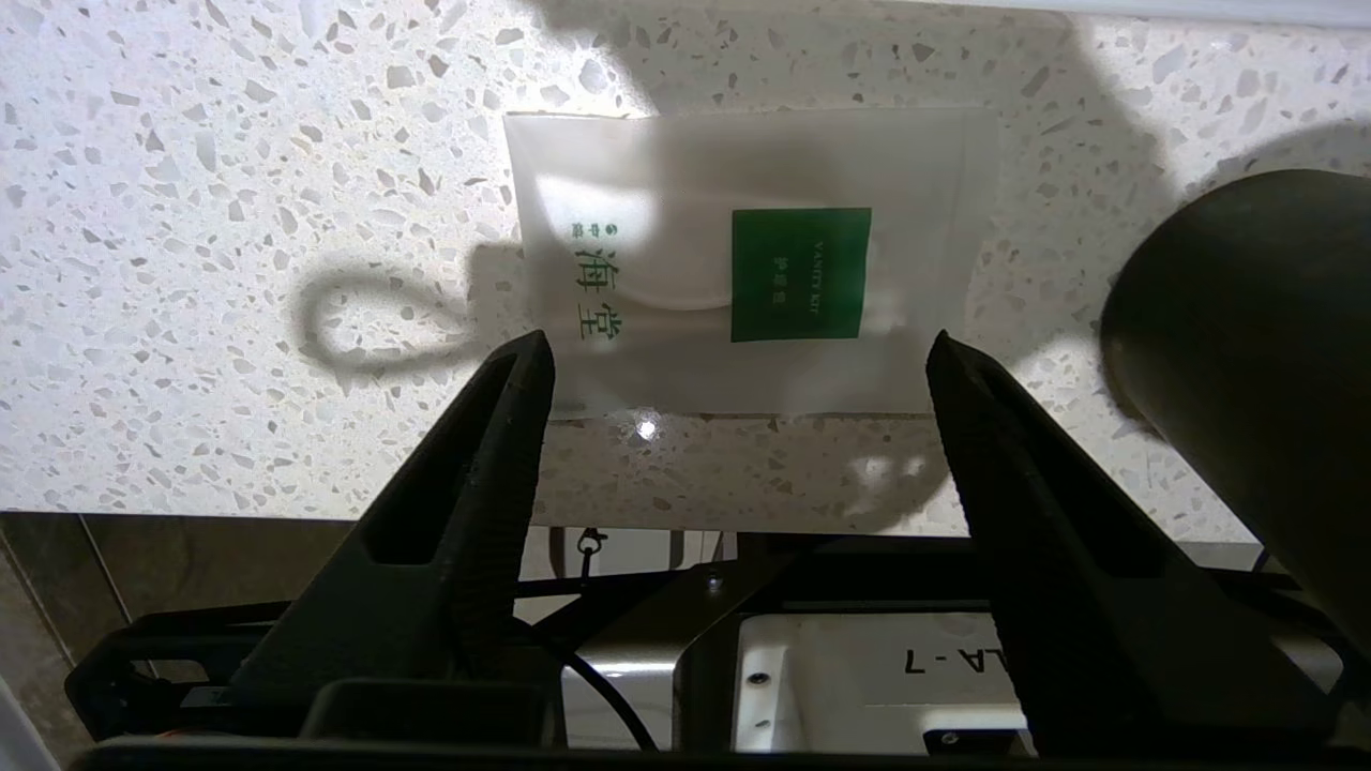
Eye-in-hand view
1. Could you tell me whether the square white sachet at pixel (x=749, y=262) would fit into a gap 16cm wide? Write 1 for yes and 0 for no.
1
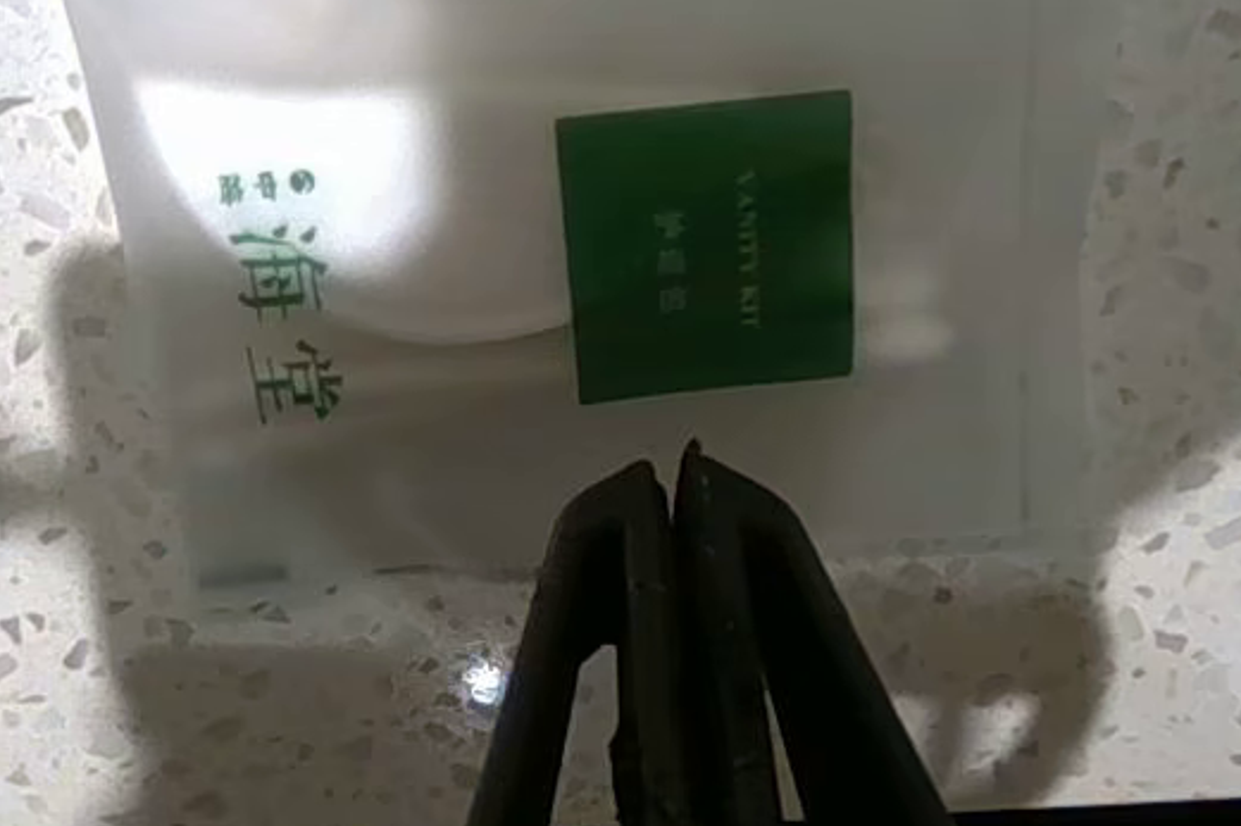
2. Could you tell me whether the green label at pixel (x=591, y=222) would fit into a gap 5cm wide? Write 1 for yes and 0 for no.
1
